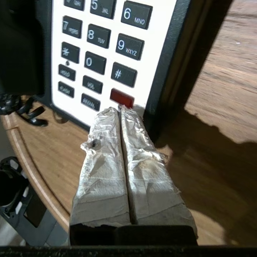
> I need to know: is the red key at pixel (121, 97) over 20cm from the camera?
no
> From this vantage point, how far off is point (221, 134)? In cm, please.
13.7
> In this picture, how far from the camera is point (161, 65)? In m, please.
0.114
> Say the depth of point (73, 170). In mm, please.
219
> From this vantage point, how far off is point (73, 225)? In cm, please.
6.7
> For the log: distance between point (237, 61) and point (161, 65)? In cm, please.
4.0
